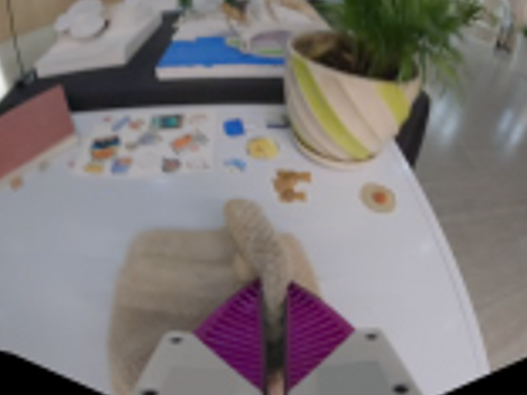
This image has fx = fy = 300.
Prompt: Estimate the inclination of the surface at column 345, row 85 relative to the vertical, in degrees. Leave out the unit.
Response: 3

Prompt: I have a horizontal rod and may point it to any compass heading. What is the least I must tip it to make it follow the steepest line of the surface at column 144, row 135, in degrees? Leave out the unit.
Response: 2

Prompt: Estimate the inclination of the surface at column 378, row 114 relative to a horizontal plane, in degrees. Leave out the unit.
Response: 84

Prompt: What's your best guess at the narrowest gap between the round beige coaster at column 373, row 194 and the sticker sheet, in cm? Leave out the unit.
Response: 20.4

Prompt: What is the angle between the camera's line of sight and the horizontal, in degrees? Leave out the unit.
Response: 48

